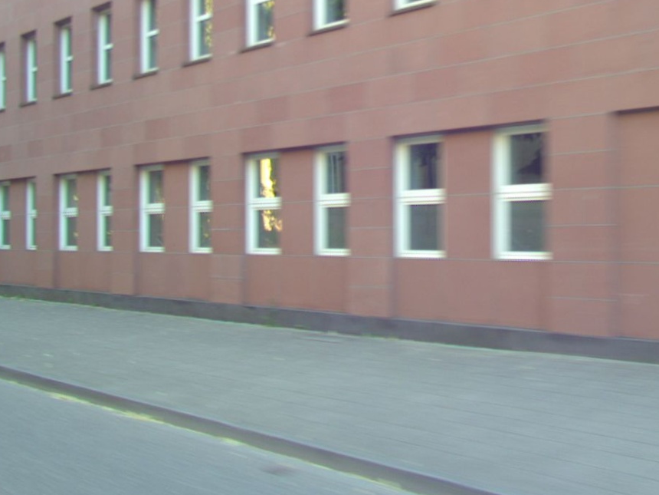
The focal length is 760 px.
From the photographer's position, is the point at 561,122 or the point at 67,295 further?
the point at 67,295

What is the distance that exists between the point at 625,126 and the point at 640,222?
962 millimetres

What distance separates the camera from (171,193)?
1322 cm

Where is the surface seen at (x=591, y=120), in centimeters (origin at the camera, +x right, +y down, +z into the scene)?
(271, -127, 764)

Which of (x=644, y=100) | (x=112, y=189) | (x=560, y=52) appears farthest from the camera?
(x=112, y=189)

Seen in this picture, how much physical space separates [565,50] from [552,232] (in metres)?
1.94

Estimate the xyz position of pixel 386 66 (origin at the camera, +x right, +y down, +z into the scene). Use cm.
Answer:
(73, -224, 962)

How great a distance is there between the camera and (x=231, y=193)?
11.9 metres

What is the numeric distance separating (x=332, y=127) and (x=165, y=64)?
13.6ft

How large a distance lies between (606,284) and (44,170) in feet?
40.5

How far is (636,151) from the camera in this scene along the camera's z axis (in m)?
7.40

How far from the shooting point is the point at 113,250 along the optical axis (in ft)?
47.0

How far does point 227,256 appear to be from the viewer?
1193 centimetres

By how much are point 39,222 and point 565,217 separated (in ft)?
39.1

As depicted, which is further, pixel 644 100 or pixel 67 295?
pixel 67 295

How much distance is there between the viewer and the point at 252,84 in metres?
11.4

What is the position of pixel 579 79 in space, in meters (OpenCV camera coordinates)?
(2.62, -1.71, 7.76)

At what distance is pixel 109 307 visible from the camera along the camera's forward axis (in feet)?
47.2

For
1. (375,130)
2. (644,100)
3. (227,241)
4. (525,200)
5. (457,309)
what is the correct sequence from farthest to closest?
1. (227,241)
2. (375,130)
3. (457,309)
4. (525,200)
5. (644,100)

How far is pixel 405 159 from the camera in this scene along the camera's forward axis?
382 inches

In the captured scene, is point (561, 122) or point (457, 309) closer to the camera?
point (561, 122)

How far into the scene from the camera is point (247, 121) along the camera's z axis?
11579mm

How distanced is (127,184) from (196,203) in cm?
182
